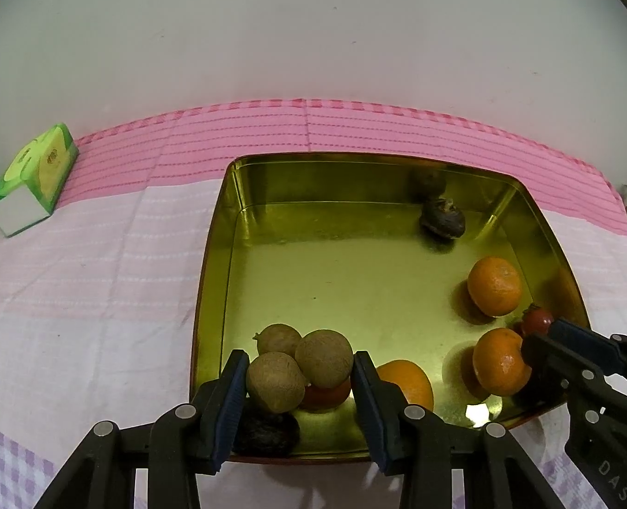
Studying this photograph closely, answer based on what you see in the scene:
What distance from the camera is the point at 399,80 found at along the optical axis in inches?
12.15

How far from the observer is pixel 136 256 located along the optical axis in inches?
7.52

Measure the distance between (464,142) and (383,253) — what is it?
228mm

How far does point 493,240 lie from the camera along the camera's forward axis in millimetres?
213

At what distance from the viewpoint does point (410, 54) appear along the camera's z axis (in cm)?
27.7

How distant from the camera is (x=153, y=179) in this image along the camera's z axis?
24.4 cm

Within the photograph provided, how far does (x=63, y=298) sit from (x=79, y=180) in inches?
6.95

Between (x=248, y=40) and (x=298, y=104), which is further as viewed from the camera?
(x=298, y=104)

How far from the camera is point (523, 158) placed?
0.31m

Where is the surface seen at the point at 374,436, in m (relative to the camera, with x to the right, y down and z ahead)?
(0.019, 0.054, 0.072)

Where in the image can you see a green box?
(34,179)

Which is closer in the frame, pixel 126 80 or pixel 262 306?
pixel 262 306

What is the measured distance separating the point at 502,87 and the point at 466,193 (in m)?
0.25

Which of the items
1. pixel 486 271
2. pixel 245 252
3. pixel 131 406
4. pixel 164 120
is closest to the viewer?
pixel 131 406

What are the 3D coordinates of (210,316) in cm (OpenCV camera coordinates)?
(-5.2, 3.1, 13.4)

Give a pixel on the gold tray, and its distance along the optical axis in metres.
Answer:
[212, 267], 0.142 metres

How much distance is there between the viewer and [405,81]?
30.8 centimetres

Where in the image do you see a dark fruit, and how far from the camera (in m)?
(265, 435), 0.103 m

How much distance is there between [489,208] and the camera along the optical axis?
22.4 centimetres

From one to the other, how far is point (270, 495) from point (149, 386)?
0.316 feet
